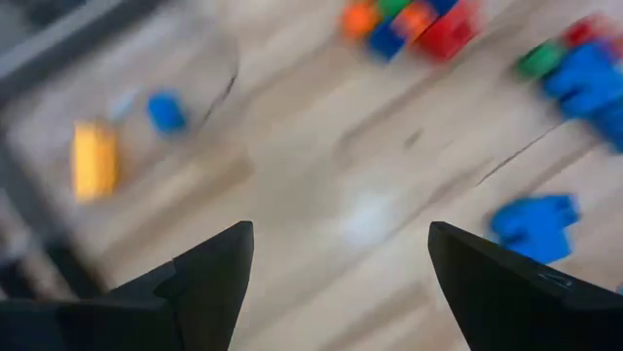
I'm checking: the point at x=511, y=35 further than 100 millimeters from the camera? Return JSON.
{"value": true}
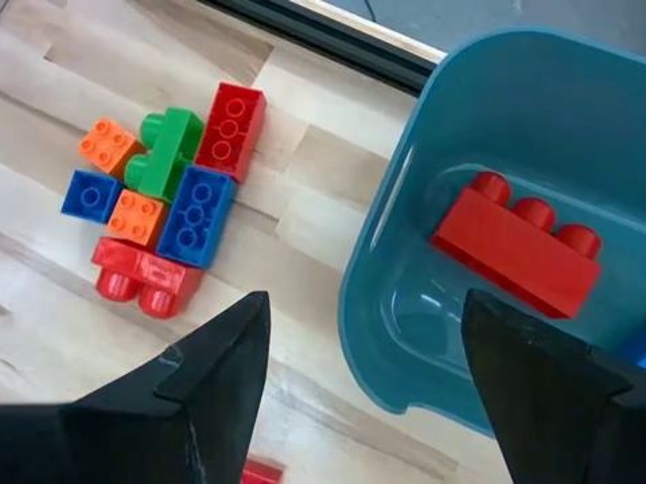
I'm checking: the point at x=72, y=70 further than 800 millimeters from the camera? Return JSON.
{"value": false}
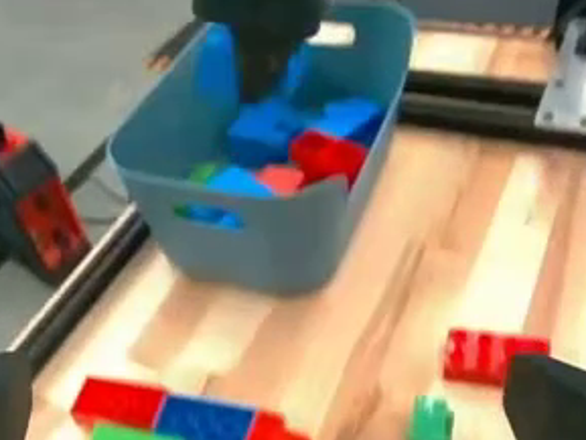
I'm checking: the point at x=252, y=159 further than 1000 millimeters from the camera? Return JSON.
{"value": false}
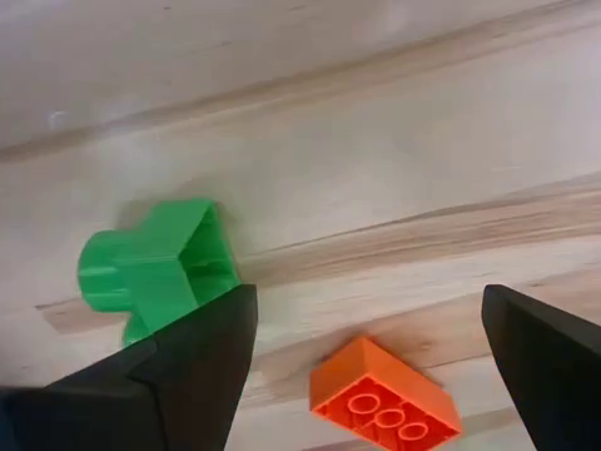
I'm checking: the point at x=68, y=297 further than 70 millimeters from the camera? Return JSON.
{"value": true}
